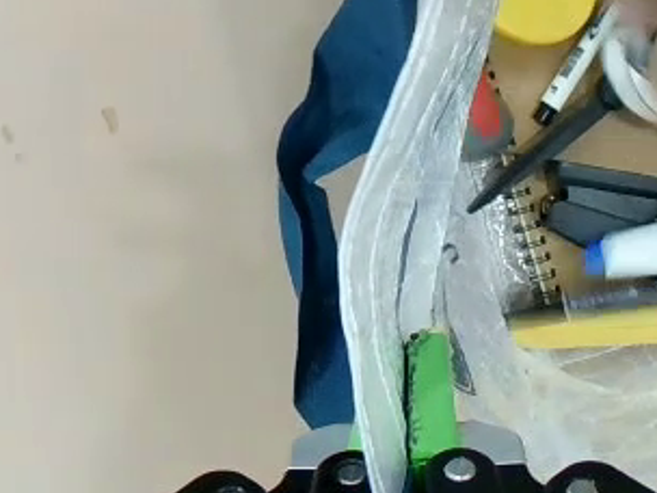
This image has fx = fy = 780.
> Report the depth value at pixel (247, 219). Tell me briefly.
Estimated at 38.6 cm.
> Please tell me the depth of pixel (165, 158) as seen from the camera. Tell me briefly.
Roughly 38.6 cm from the viewpoint.
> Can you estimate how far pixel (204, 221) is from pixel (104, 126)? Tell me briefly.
Just about 7.1 cm.
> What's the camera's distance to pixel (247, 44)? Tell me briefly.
It's 37.8 cm away.
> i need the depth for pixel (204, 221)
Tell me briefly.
Somewhere near 38.7 cm.
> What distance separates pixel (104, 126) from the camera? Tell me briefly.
The camera is 38.6 cm from pixel (104, 126).
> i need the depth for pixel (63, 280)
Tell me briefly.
39.5 cm or so.
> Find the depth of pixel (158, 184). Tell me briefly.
38.7 cm or so.
